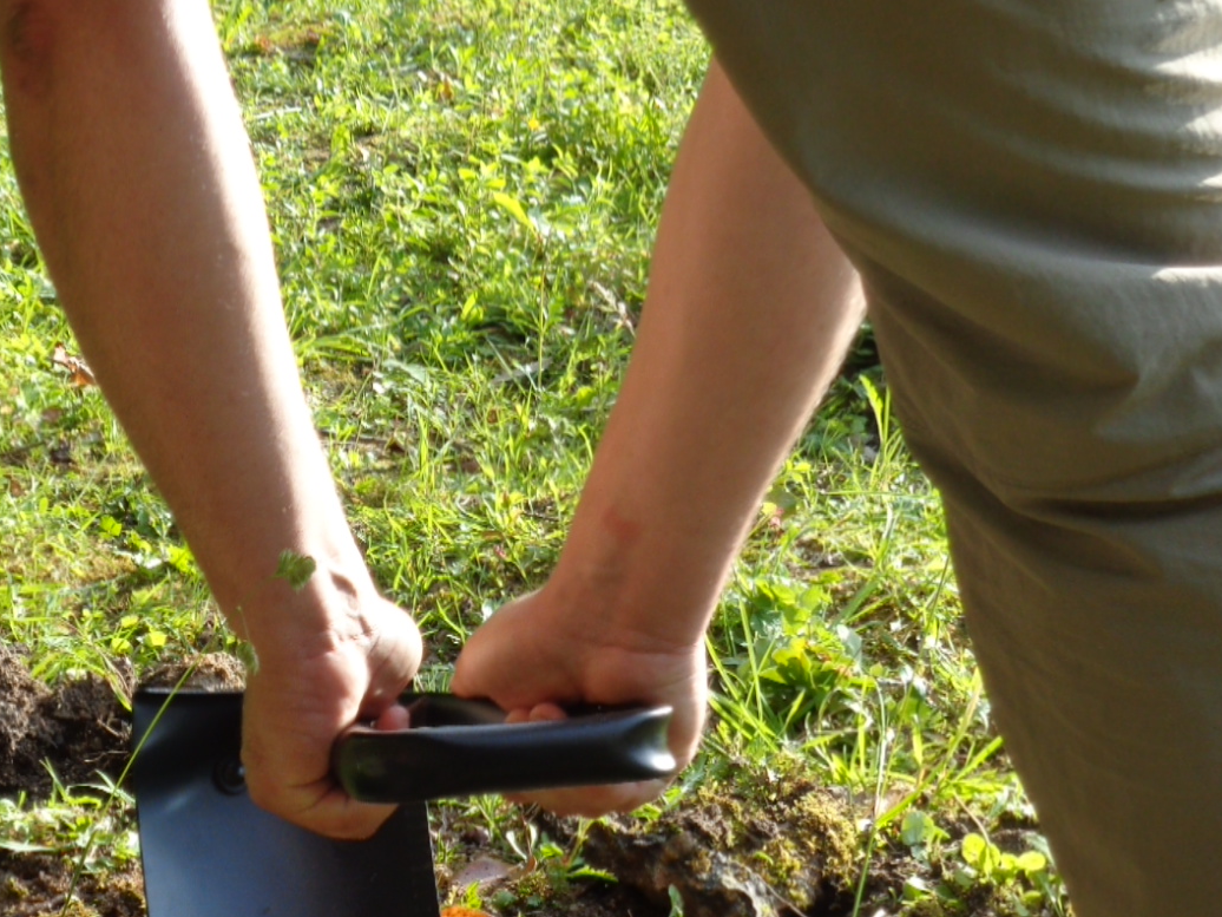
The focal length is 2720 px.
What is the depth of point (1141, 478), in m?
0.841
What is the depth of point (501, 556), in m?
1.610
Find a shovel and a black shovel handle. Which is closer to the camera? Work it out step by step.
Shovel: at (315, 885), depth ≈ 131.4 cm
Black shovel handle: at (501, 753), depth ≈ 112.4 cm
Comparison: 112.4 < 131.4
Answer: black shovel handle
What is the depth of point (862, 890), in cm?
130.6
